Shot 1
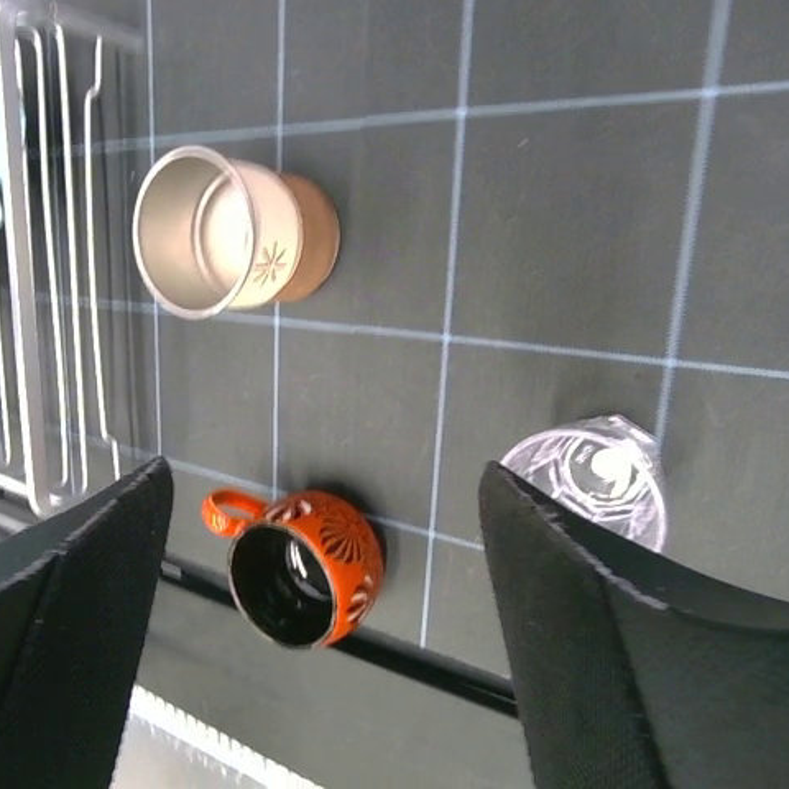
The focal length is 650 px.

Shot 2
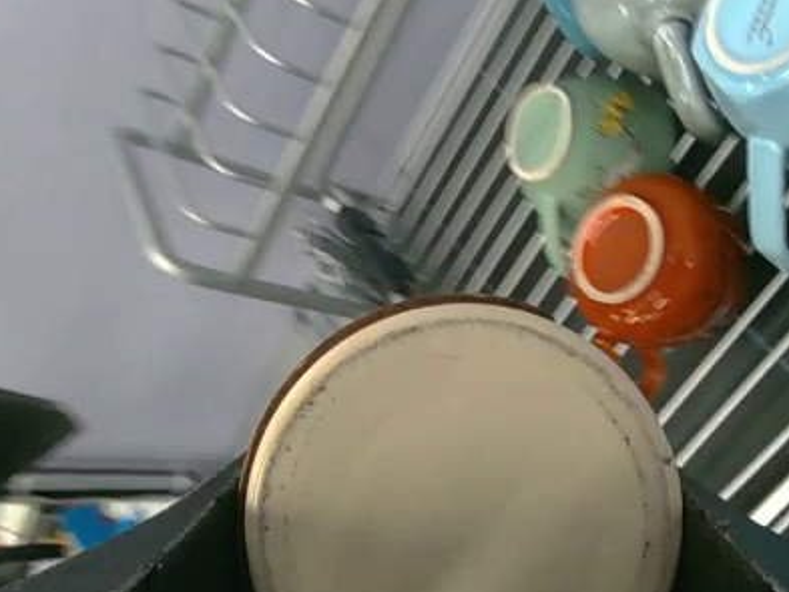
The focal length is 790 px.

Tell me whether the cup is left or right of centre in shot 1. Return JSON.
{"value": "left"}
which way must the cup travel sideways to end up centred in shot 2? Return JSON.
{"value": "left"}
